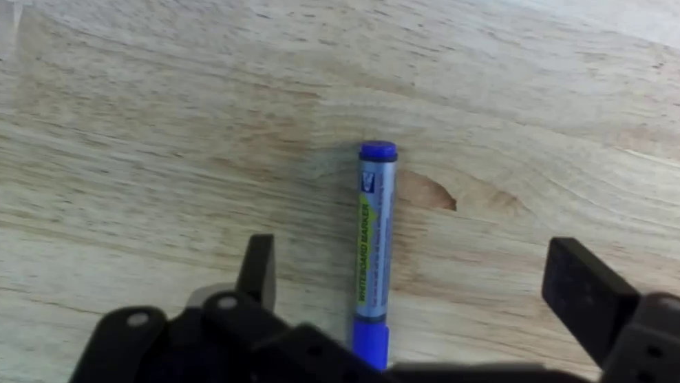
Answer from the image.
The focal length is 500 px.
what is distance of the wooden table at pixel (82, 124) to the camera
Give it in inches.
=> 9.4 inches
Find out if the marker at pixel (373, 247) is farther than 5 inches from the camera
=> yes
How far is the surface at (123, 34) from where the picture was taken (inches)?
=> 9.0 inches
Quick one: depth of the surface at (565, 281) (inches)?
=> 5.9 inches
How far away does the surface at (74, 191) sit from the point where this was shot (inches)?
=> 9.8 inches
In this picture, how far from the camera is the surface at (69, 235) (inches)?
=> 10.0 inches
